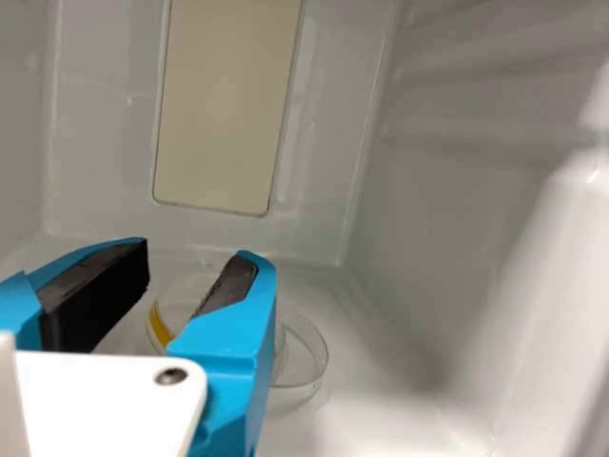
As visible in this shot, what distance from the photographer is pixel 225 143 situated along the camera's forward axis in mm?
348

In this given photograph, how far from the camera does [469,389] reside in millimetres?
213

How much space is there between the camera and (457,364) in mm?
226

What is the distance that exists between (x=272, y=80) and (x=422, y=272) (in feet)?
0.616

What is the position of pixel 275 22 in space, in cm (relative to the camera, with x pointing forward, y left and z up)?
(32.8, 2.2, 15.7)

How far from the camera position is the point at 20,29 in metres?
0.277

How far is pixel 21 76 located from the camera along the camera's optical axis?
28.7cm

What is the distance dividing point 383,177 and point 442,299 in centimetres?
12.3

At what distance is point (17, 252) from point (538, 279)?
0.332 meters

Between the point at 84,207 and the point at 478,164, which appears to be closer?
the point at 478,164

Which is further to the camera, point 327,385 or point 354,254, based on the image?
point 354,254

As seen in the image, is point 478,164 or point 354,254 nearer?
point 478,164

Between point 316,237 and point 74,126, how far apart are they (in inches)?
8.33

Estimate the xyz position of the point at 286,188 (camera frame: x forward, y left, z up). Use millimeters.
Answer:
(363, 15, 34)

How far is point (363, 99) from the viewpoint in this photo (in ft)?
1.155

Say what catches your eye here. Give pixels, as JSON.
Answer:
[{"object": "clear petri dish", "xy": [159, 324]}]

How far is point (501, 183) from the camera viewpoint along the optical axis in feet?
0.690

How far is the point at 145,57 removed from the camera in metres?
0.326
